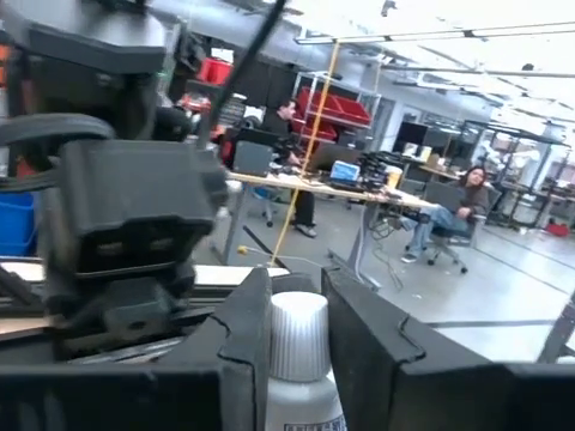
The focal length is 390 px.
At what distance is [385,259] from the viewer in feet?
12.96

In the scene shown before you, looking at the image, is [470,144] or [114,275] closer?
[114,275]

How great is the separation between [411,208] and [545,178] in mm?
3029

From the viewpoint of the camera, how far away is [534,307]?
378.0 centimetres

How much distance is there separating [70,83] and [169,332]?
108 mm

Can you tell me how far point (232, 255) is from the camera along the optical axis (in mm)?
2908

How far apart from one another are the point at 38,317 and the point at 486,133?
5.87m

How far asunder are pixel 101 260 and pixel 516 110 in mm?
6217

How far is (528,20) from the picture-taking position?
4345 mm

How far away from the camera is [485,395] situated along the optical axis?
0.134ft

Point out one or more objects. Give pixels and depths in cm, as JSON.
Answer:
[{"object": "white cap", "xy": [297, 341], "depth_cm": 9.6}]

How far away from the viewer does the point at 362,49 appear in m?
5.52

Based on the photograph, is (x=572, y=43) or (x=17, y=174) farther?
(x=572, y=43)

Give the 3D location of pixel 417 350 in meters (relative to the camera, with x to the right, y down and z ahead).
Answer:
(0.020, 0.021, 0.063)

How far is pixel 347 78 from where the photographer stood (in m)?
5.59

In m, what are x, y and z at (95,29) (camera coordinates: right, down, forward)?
(-0.076, -0.074, 0.148)

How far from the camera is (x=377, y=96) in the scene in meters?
5.55

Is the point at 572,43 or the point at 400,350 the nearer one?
the point at 400,350
